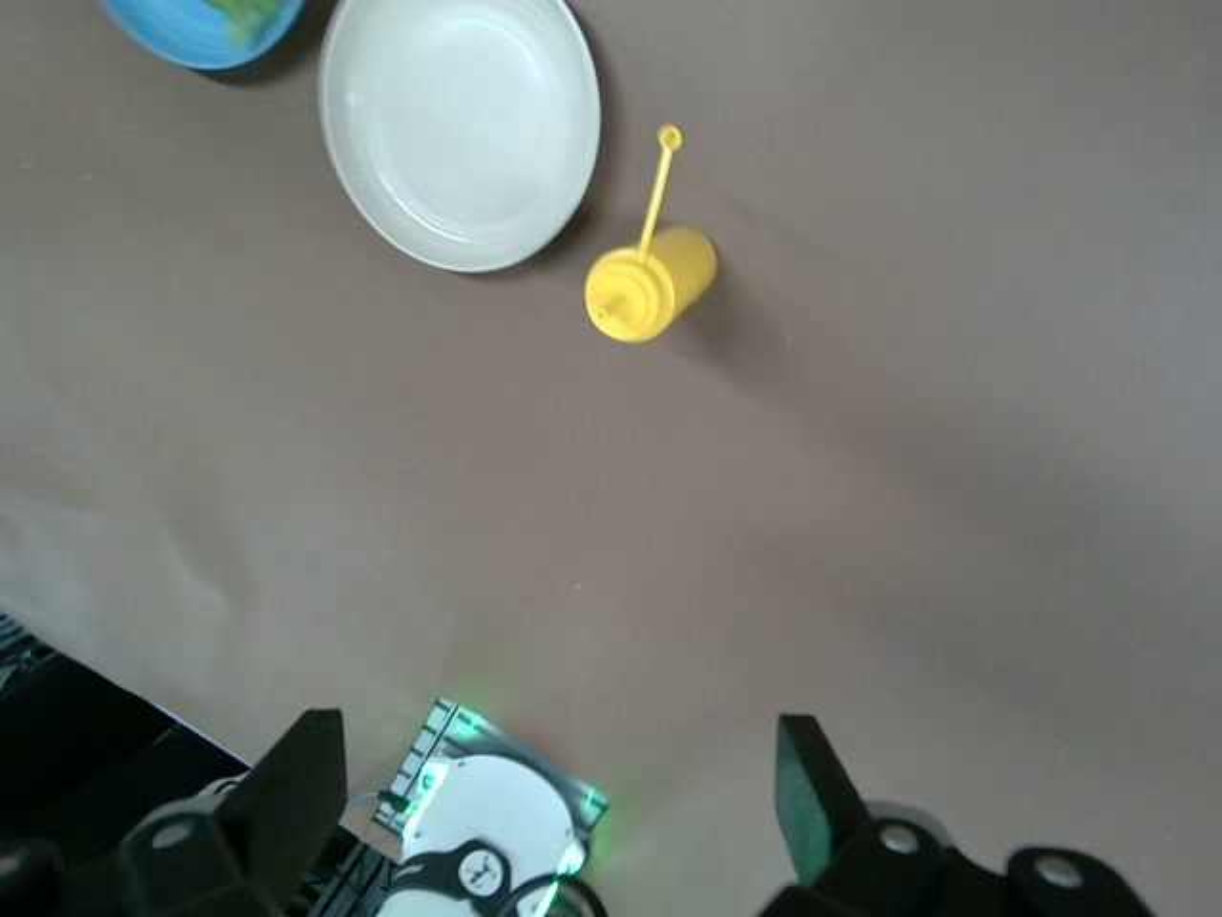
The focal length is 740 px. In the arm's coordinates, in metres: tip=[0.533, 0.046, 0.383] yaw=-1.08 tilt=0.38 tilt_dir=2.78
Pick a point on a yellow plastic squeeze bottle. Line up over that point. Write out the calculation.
Yellow plastic squeeze bottle: pixel (638, 287)
Spot straight below the gripper: (754, 357)
Gap right in the picture ≈ -0.045 m
Gap up in the picture ≈ 0.066 m
Picture right, in the arm's axes = (cos(yaw), sin(yaw)) = (cos(-1.08), sin(-1.08)) = (0.471, -0.882)
Picture up, in the arm's axes = (-sin(yaw), cos(yaw)) = (0.882, 0.471)
Move = gap right × picture right + gap up × picture up = -0.045 × (0.471, -0.882) + 0.066 × (0.882, 0.471) = (0.037, 0.071) m
Goal = tip + move = (0.533, 0.046) + (0.037, 0.071) = (0.570, 0.117) m
Distance to move = √(0.037² + 0.071²) = 0.080 m
Lined up before the move (within 0.02 m)? 0.080 ≥ 0.02, so no
